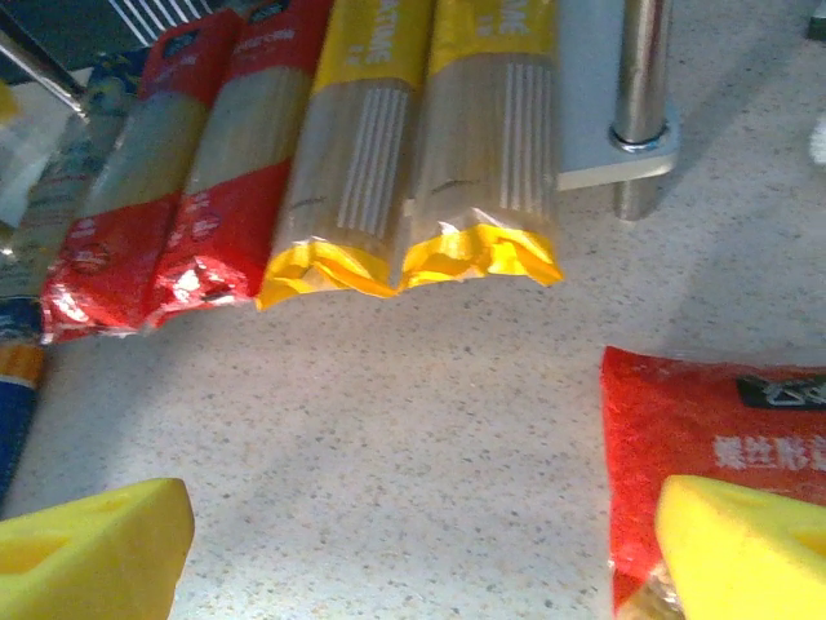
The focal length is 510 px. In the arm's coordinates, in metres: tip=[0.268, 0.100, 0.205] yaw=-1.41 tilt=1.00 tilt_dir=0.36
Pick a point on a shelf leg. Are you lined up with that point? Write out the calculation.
Shelf leg: at (642, 78)
Where the gripper would land if lowered vertically: (533, 564)
Offset right in the picture ≈ 0.085 m
Offset up in the picture ≈ 0.197 m
Picture right, in the arm's axes = (cos(yaw), sin(yaw)) = (cos(-1.41), sin(-1.41)) = (0.160, -0.987)
Picture up, in the arm's axes = (-sin(yaw), cos(yaw)) = (0.987, 0.160)
Move = offset right × picture right + offset up × picture up = 0.085 × (0.160, -0.987) + 0.197 × (0.987, 0.160) = (0.208, -0.052) m
New position = tip + move = (0.268, 0.100) + (0.208, -0.052) = (0.476, 0.048) m
Length of the move = √(0.208² + (-0.052)²) = 0.214 m
Lined up (within 0.02 m)? 0.214 ≥ 0.02, so no
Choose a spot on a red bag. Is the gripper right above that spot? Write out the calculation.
Red bag: at (704, 413)
Where the gripper would land if lowered vertically: (533, 564)
Offset right in the picture ≈ 0.085 m
Offset up in the picture ≈ 0.056 m
Picture right, in the arm's axes = (cos(yaw), sin(yaw)) = (cos(-1.41), sin(-1.41)) = (0.160, -0.987)
Picture up, in the arm's axes = (-sin(yaw), cos(yaw)) = (0.987, 0.160)
Move = offset right × picture right + offset up × picture up = 0.085 × (0.160, -0.987) + 0.056 × (0.987, 0.160) = (0.069, -0.075) m
New position = tip + move = (0.268, 0.100) + (0.069, -0.075) = (0.337, 0.025) m
Length of the move = √(0.069² + (-0.075)²) = 0.102 m
Lined up (within 0.02 m)? 0.102 ≥ 0.02, so no
